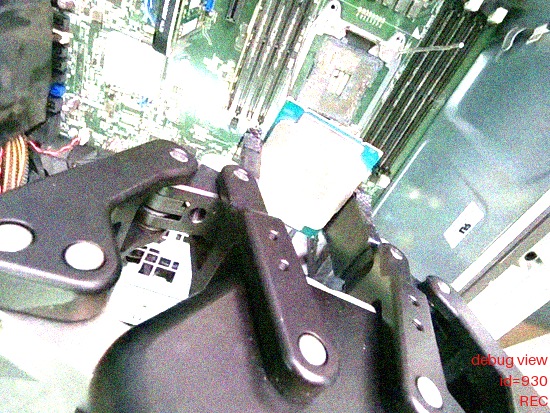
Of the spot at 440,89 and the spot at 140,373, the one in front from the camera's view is the spot at 140,373.
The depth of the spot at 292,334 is 6.1 centimetres.
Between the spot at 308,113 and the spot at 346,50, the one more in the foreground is the spot at 308,113.
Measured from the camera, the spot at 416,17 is 25.4 centimetres away.
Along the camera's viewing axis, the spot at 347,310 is 8.8 centimetres out.
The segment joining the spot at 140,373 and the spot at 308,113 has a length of 11.1 centimetres.
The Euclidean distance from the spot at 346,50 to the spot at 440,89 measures 8.5 centimetres.
